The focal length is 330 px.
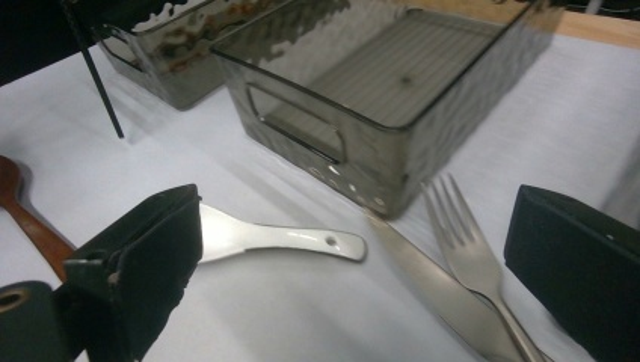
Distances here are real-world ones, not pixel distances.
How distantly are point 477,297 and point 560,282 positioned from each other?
0.101 meters

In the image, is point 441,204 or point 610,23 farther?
point 610,23

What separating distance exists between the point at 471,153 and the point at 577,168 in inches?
2.49

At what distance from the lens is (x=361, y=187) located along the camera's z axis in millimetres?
193

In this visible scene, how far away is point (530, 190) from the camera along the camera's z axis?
79 millimetres

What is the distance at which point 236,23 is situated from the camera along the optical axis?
301 mm

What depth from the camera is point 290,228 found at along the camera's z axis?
19.3cm

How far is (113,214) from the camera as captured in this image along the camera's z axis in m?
0.235

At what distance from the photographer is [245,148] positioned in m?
0.261

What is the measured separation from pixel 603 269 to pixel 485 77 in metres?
0.160

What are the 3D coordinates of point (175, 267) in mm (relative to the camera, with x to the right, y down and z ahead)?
(-32, 19, 74)

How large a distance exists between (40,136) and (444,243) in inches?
14.46

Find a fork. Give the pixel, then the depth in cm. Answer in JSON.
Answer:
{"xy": [468, 234], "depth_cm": 18.1}

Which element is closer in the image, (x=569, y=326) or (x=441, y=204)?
(x=569, y=326)

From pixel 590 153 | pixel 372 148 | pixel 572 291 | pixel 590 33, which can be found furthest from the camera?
pixel 590 33

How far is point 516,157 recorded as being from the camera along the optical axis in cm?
22.0

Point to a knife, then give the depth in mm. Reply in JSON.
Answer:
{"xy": [430, 284], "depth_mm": 170}

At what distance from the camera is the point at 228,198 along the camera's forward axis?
0.231 metres

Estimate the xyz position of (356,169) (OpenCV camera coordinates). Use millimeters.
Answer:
(21, -7, 182)
